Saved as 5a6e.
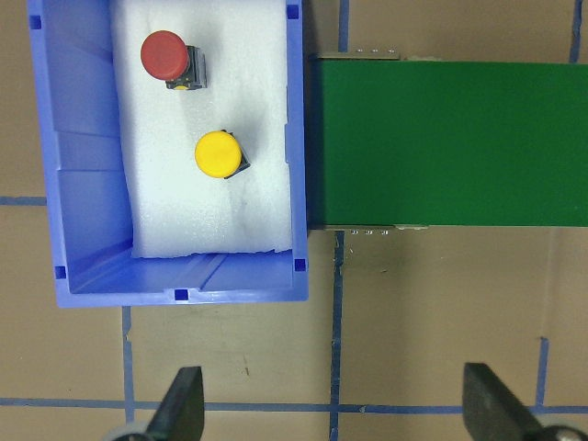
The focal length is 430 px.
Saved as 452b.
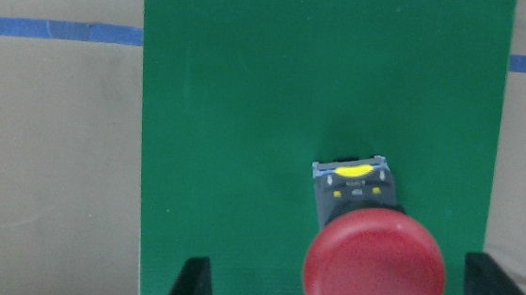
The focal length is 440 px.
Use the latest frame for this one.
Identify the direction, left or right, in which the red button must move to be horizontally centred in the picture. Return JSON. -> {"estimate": "left"}
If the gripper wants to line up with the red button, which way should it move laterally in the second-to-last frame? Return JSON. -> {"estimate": "left"}
